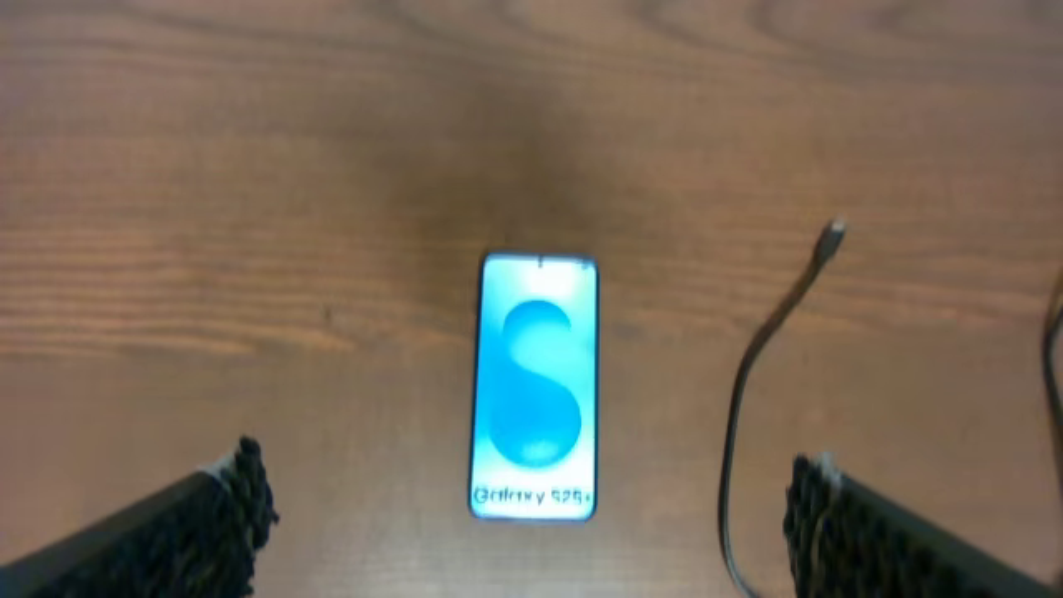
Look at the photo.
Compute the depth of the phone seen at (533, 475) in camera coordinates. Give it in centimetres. 31.5 centimetres from the camera.
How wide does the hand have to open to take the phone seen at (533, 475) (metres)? Somewhere near 0.073 metres.
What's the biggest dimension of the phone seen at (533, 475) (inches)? That's around 6.2 inches.
